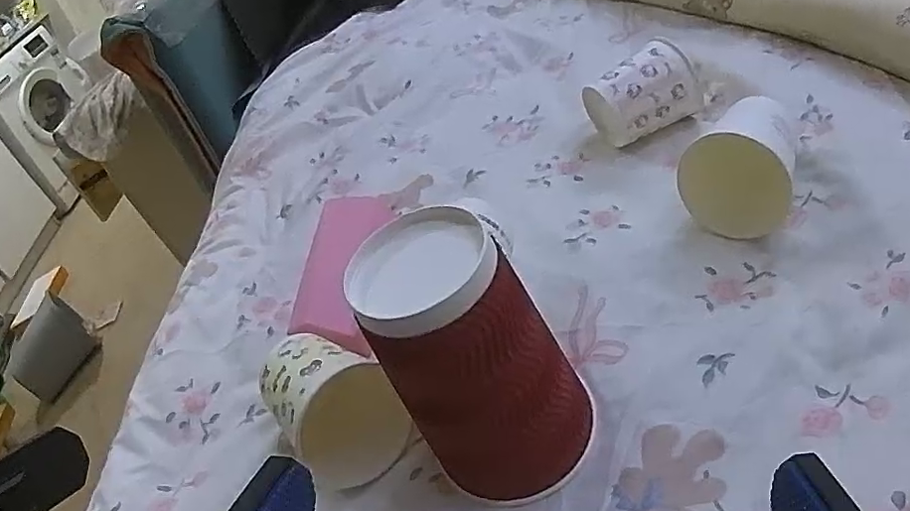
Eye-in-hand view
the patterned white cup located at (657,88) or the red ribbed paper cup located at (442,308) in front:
the red ribbed paper cup
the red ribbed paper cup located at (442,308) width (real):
6.5 centimetres
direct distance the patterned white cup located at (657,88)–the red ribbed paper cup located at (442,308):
28.8 centimetres
